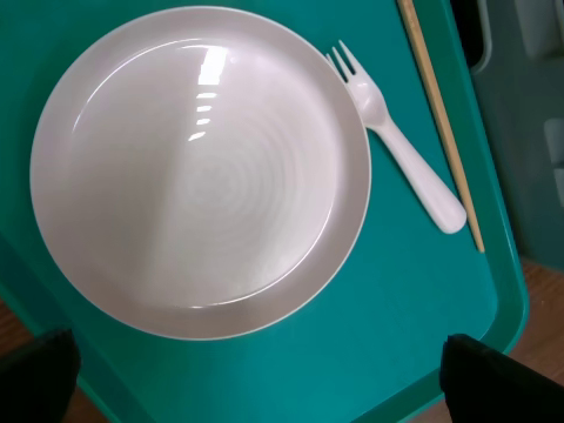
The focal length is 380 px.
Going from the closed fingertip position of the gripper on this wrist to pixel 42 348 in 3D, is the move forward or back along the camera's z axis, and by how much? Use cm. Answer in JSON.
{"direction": "back", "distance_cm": 1.7}

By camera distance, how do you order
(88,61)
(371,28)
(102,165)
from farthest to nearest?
(371,28) → (102,165) → (88,61)

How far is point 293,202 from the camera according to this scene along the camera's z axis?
0.791 ft

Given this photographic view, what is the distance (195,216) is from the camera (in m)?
0.228

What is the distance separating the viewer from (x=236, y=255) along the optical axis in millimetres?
241

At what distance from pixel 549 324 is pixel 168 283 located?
0.332 meters

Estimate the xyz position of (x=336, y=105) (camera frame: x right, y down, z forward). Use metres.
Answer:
(0.031, -0.061, 0.221)

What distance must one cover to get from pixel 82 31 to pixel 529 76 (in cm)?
23.7

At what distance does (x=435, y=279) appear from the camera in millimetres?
294

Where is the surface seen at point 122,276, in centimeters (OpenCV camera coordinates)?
(-9.5, 3.9, 22.2)

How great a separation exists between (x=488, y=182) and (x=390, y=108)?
89mm

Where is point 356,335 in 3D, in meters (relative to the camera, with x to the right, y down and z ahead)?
(0.055, 0.093, 0.289)

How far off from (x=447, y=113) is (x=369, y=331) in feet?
0.539

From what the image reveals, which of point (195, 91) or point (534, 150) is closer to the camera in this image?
point (195, 91)

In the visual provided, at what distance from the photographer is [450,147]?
0.856ft

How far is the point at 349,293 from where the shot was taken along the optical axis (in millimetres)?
276

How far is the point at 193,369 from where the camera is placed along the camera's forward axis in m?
0.260

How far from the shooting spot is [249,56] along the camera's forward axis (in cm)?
20.7

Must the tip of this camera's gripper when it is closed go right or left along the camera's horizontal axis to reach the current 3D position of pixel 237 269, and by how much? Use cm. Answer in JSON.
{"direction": "left", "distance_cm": 2.2}

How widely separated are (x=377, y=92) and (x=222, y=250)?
0.135m

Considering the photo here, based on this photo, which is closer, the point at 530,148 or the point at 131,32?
the point at 131,32

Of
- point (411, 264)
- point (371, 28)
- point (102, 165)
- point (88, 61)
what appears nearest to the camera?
point (88, 61)

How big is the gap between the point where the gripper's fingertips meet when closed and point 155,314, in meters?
0.153

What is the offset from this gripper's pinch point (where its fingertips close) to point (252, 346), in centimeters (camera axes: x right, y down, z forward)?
(-1.5, 6.0, 17.2)

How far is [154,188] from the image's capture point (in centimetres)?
21.7

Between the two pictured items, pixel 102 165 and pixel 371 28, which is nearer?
pixel 102 165
